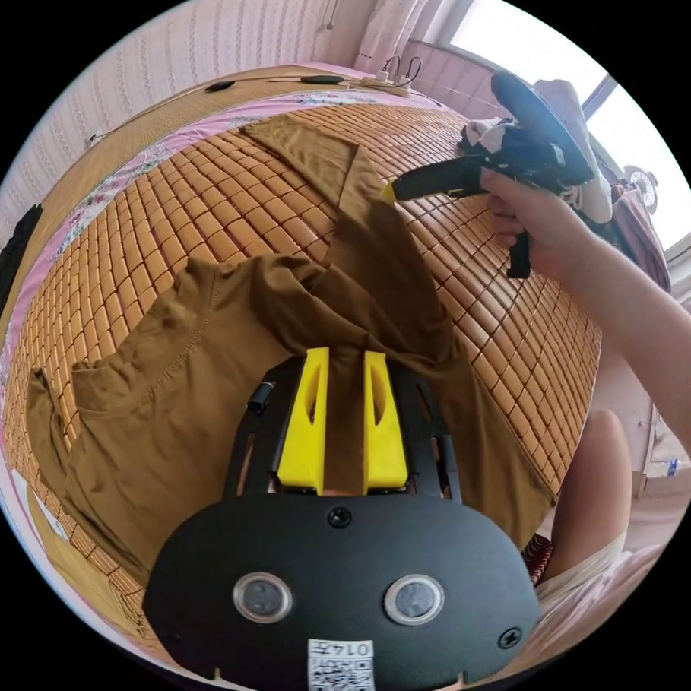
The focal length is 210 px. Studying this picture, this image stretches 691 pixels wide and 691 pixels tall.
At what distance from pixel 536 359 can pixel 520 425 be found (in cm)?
9.0

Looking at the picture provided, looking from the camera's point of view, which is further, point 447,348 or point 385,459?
point 447,348

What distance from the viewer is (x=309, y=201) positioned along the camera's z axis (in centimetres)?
20.3

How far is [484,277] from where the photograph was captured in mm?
219

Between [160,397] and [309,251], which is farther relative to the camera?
[309,251]

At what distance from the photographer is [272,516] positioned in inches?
1.71

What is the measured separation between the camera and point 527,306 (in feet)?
0.73

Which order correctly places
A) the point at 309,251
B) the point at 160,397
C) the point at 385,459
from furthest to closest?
1. the point at 309,251
2. the point at 160,397
3. the point at 385,459

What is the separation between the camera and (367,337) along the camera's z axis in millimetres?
174

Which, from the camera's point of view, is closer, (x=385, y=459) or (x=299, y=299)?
(x=385, y=459)

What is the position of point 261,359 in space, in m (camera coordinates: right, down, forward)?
(-0.064, 0.010, 0.157)

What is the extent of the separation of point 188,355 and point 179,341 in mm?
15

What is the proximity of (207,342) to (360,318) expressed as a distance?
0.417 feet

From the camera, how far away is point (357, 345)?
0.569ft

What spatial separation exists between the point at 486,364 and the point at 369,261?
6.14 inches

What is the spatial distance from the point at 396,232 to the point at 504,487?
0.983 ft

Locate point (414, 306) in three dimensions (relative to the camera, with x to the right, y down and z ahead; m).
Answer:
(0.063, -0.035, 0.187)

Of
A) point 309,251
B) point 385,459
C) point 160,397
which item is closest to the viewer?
point 385,459

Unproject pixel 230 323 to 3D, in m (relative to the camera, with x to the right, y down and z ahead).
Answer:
(-0.093, -0.018, 0.158)

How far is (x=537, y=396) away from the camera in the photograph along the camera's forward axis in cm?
19.2

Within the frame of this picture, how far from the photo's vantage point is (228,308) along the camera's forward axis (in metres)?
0.16

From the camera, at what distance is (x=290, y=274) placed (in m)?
0.17

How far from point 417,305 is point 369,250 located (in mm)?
71
